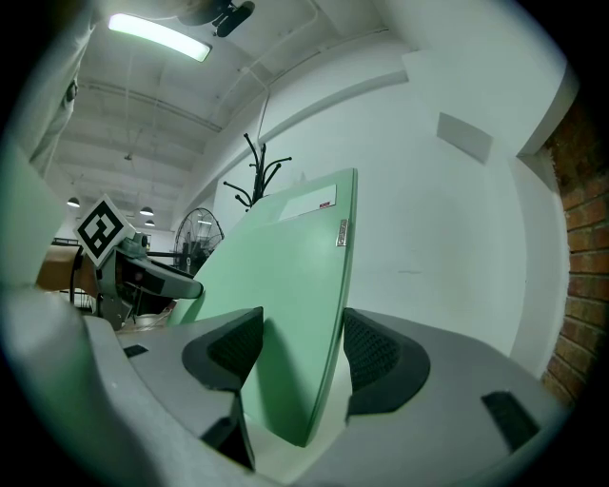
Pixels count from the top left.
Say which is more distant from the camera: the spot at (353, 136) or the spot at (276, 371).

the spot at (353, 136)

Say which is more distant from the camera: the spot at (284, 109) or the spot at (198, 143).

the spot at (198, 143)

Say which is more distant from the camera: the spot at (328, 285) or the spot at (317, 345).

the spot at (328, 285)

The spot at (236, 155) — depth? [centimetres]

138.3cm

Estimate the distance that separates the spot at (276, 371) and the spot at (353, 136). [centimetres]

91.6cm

